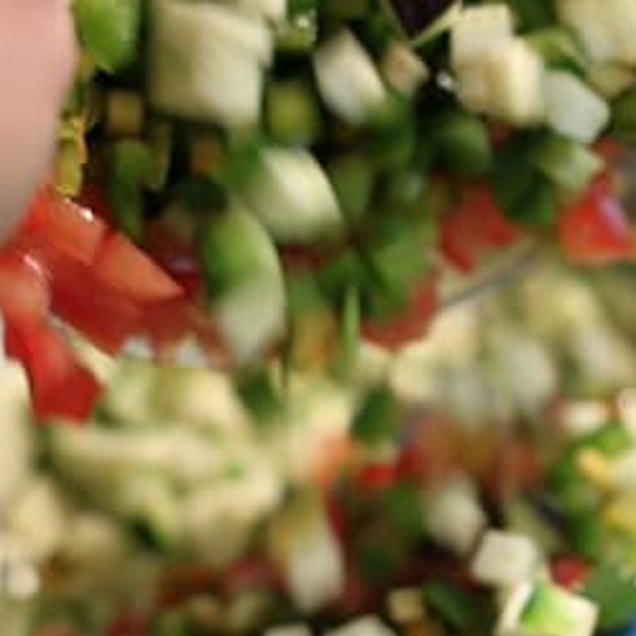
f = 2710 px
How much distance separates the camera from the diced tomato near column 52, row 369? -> 39.4 cm.
